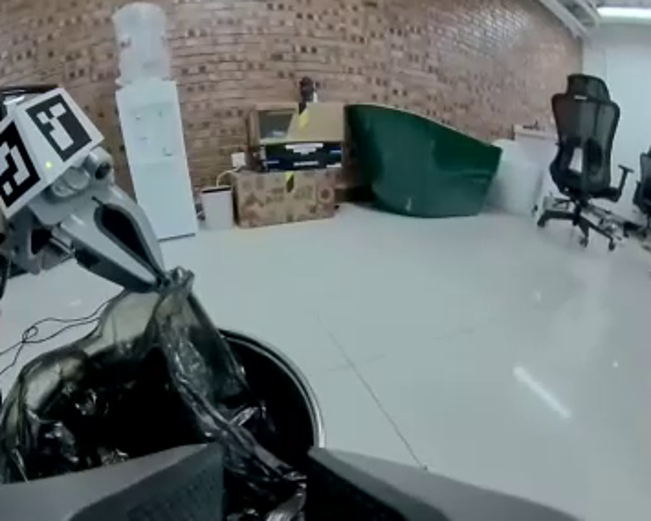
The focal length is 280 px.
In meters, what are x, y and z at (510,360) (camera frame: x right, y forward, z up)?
(0.503, 0.662, -0.241)

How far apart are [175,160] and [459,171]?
173.2cm

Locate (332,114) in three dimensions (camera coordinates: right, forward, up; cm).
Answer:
(6.4, 161.1, 86.1)

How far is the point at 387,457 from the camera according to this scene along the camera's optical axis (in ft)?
1.35

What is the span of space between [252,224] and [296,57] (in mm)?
1207

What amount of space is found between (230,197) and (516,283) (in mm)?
1500

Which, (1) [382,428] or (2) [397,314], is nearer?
(1) [382,428]

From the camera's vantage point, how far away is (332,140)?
1.66 m

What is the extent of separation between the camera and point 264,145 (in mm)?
1536

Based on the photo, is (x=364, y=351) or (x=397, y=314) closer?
(x=364, y=351)

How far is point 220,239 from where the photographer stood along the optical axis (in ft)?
4.73

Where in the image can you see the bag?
(215, 395)

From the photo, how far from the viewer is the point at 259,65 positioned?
1664 millimetres

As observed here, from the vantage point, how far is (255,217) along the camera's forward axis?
162.3 centimetres

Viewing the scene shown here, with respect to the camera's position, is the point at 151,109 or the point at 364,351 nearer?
the point at 364,351

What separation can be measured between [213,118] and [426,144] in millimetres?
1324

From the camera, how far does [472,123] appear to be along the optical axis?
8.319ft

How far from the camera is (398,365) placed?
2.070 feet
